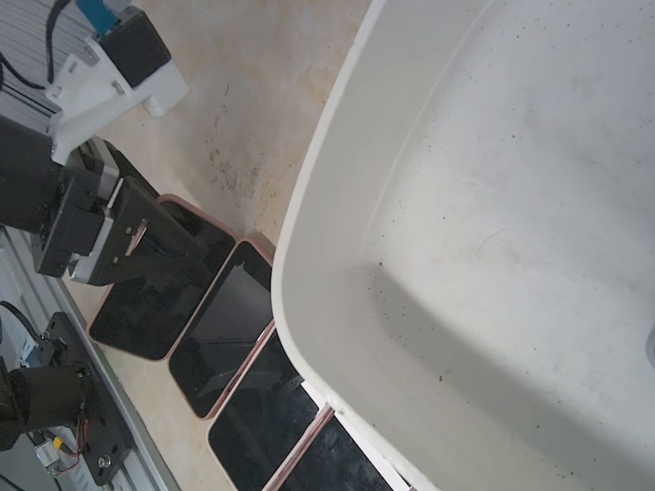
I want to know how far the point at (465, 352) is from the camera. 9.1 inches
I want to know how far the point at (121, 391) is from the camera. 15.7 inches
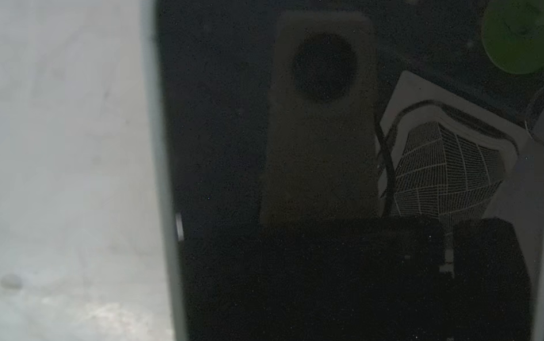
I want to know how far the point at (61, 329) is from the camera. 4.9 inches
I want to know how far the point at (74, 174) is from the camera. 4.4 inches
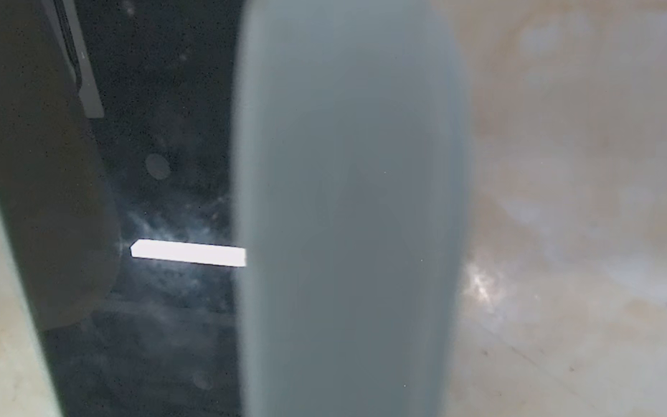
I want to know how far the point at (633, 40) is from the camera. 3.1 inches
I want to know how far the point at (225, 161) is from the camera. 3.8 inches
